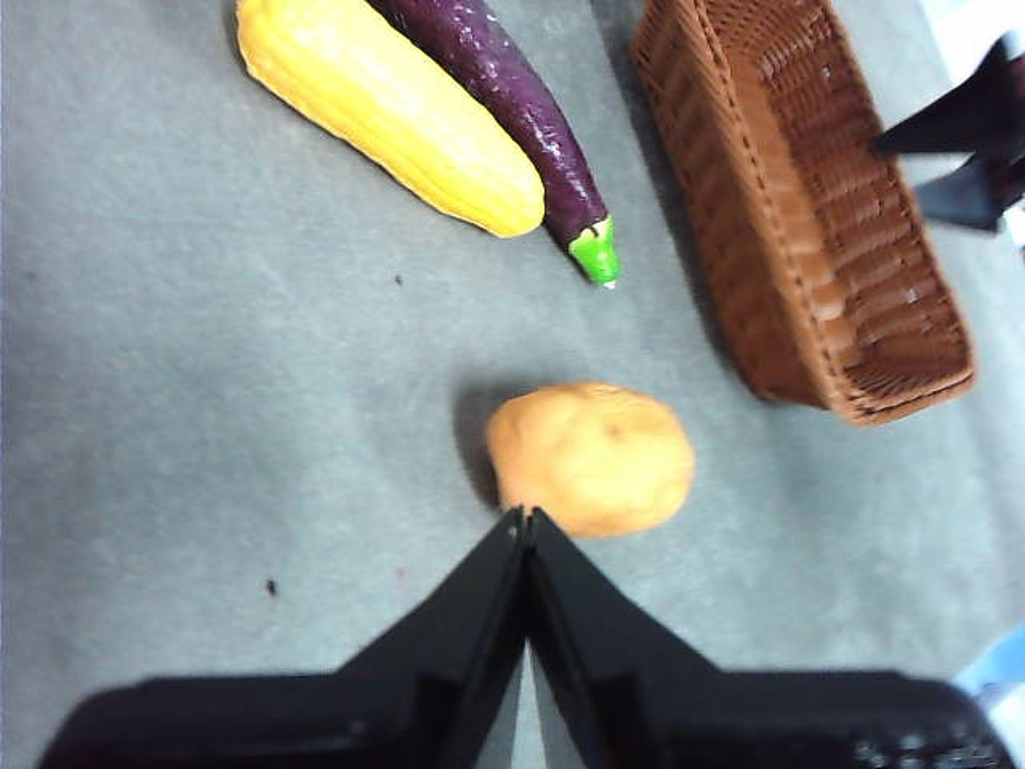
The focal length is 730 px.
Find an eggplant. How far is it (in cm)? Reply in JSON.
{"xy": [510, 109], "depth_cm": 31.0}
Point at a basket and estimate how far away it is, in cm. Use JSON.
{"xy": [796, 210], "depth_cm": 51.4}
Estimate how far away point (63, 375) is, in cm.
20.0
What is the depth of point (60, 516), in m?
0.19
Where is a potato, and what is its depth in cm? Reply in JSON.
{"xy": [591, 458], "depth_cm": 24.4}
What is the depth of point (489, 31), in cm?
30.4
